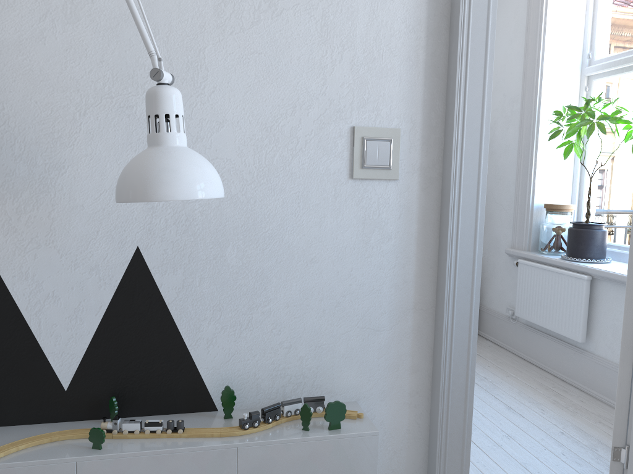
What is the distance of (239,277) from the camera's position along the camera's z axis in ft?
4.37

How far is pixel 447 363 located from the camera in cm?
144

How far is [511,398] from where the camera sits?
3.10m

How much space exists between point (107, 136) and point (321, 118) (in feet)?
1.62

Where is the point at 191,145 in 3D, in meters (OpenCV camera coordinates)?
(-0.29, -0.22, 1.27)

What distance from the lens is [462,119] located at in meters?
1.37

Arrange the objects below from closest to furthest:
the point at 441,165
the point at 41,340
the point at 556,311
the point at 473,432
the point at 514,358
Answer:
the point at 41,340, the point at 441,165, the point at 473,432, the point at 556,311, the point at 514,358

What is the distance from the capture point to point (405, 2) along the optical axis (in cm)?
135

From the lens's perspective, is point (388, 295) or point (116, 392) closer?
point (116, 392)

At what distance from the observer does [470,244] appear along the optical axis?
1.41 meters

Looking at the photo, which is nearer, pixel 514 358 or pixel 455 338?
pixel 455 338

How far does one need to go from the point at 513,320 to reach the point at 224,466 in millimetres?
3200

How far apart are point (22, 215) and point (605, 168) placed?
3.50 m

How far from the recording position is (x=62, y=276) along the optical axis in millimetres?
1238

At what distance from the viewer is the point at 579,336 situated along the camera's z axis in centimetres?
320

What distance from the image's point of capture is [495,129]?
13.8 ft

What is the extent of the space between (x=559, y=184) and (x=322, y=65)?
2974 millimetres

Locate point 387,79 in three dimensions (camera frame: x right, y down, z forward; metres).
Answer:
(0.18, -0.40, 1.36)

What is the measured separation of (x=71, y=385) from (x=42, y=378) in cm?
6

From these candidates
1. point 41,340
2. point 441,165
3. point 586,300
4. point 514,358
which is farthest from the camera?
point 514,358

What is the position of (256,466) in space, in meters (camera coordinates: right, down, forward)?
(-0.13, 0.50, 1.21)

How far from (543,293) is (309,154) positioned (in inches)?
106

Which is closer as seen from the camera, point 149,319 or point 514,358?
point 149,319
